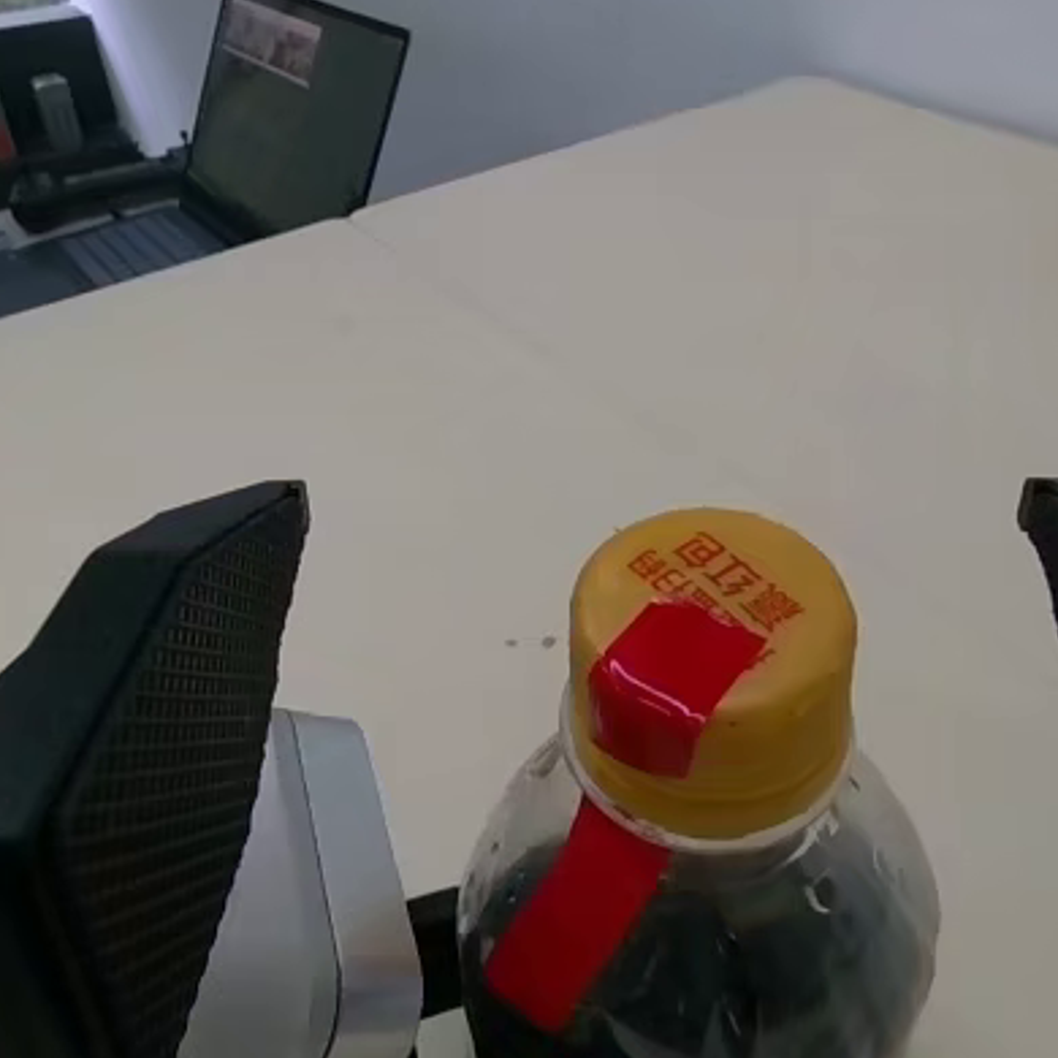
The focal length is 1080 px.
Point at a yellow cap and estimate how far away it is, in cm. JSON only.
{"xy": [777, 731], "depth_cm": 10.1}
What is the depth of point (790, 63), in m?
0.757
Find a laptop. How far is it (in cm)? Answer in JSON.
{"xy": [302, 85], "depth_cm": 83.0}
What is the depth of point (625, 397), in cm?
43.4
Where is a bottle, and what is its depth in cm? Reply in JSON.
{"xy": [698, 885], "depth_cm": 11.5}
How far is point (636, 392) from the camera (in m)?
0.436
